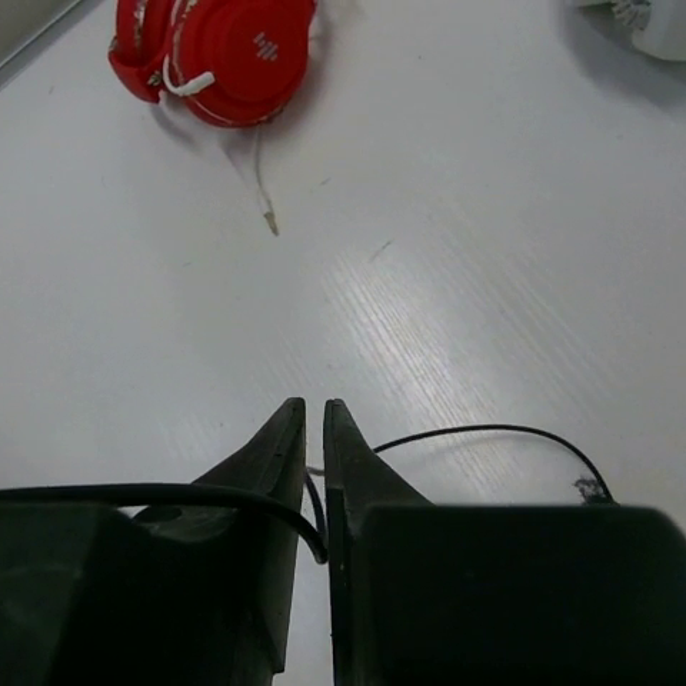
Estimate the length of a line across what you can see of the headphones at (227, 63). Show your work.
Physical size ≈ 13.2 cm
Edges: (110, 63), (306, 63)
Apparent size = 306 - 110 = 196 px
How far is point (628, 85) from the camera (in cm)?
30.7
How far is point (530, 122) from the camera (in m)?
0.32
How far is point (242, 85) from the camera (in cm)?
33.9
